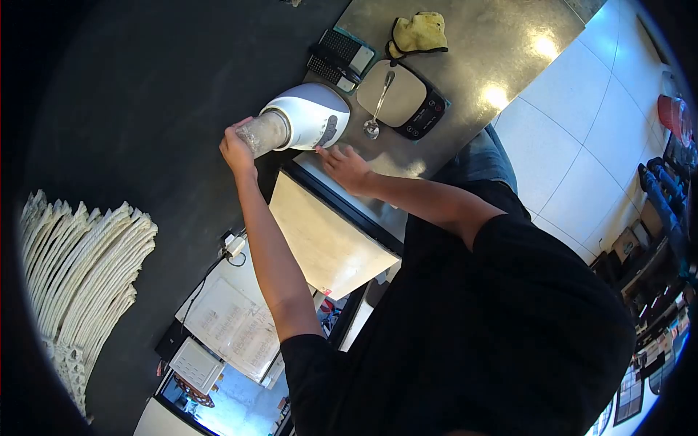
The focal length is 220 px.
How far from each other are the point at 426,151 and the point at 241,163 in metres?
0.44

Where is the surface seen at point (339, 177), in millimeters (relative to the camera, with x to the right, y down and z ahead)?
(-57, -100, 520)

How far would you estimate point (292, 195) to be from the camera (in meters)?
0.71

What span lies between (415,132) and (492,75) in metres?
0.25

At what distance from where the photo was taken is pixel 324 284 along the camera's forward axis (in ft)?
3.40

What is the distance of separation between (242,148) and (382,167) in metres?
0.39

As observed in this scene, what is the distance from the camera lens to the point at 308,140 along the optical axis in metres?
0.53

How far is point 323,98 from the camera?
1.610 ft

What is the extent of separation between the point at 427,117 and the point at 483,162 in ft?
0.57

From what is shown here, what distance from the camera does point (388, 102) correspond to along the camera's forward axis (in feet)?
1.54

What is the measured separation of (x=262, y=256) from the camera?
335 mm

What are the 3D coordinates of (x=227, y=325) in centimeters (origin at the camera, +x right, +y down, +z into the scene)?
(-59.8, 46.7, 77.1)

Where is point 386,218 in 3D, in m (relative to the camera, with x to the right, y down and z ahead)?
(0.079, -0.005, 0.768)

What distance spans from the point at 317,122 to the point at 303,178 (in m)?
0.24

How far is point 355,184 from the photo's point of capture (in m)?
0.51

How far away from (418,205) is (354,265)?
1.695 feet

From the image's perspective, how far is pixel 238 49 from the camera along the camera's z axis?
0.844 feet

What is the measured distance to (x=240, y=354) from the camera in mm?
727
